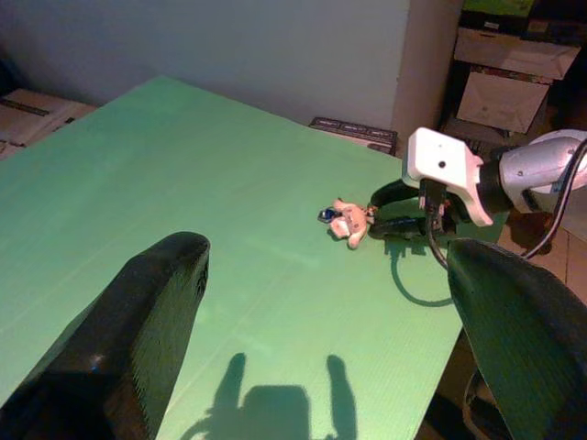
Give me the width of the cardboard box at 502,100, please.
Answer: roughly 17.1cm
So how far away from us is the cardboard box at 502,100 in this picture?
Answer: Its depth is about 88.9cm.
